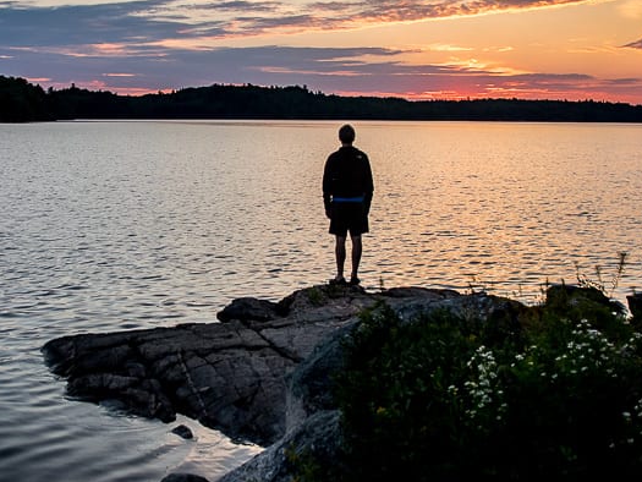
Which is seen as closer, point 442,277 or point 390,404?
point 390,404

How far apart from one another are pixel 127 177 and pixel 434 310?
54.1 m

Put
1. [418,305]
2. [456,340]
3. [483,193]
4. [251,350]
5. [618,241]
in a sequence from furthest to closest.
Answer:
1. [483,193]
2. [618,241]
3. [251,350]
4. [418,305]
5. [456,340]

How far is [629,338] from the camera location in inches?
296

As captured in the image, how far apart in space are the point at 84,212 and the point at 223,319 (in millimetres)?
23115

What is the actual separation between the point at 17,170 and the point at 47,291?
168ft

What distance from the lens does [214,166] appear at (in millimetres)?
77081

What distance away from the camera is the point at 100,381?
1229cm

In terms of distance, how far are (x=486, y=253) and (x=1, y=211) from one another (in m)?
22.5

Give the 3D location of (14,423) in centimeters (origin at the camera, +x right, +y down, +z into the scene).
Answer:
(-410, 245, 1083)

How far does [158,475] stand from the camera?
954 centimetres

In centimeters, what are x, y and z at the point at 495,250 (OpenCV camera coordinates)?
(575, 30, 2774)

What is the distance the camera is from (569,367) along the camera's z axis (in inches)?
253

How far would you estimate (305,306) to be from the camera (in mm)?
16000

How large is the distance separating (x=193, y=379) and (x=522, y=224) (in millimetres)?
25255

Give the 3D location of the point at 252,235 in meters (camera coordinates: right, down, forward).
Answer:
(-2.53, -0.20, 30.31)

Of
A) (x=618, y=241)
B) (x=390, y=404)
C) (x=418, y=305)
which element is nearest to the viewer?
(x=390, y=404)

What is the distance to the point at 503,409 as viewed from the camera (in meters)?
6.10

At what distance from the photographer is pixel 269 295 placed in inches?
781

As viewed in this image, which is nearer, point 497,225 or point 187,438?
point 187,438

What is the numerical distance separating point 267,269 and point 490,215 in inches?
712

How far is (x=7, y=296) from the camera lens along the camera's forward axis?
729 inches
